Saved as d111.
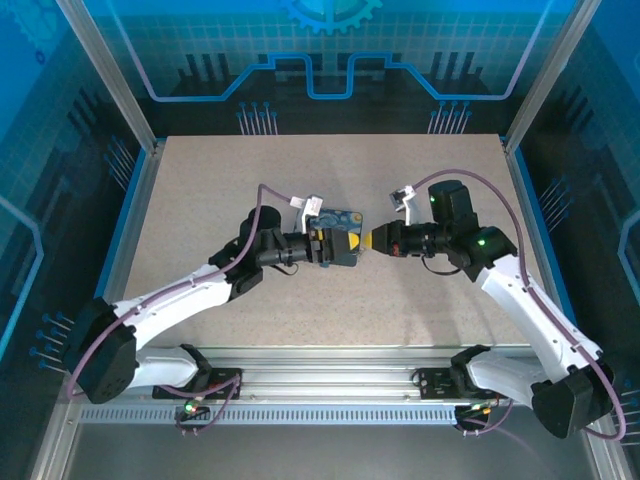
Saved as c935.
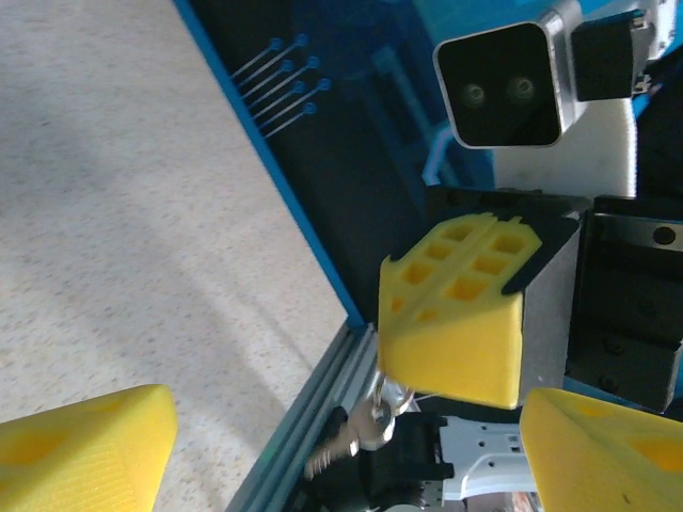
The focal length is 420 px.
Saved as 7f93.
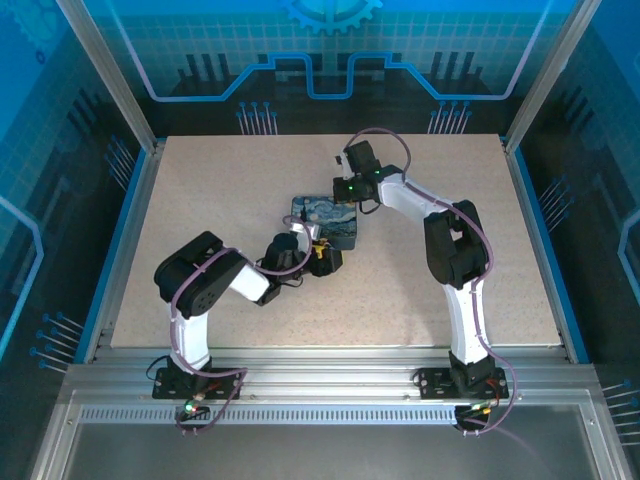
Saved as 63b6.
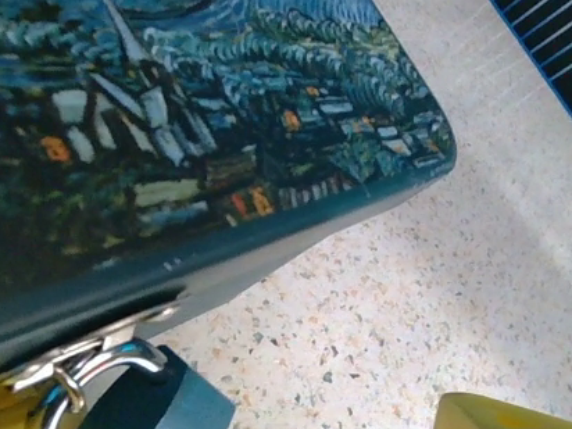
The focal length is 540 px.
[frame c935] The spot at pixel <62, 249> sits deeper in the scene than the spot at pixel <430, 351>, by 21cm.
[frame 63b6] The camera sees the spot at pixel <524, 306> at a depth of 27cm.
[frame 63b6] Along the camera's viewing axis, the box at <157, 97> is 7cm out.
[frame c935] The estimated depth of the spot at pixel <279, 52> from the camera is 65cm.
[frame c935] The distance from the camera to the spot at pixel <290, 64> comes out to 65cm.
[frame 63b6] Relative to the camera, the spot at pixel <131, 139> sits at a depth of 7cm.
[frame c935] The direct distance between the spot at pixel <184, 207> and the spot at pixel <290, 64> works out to 33cm.
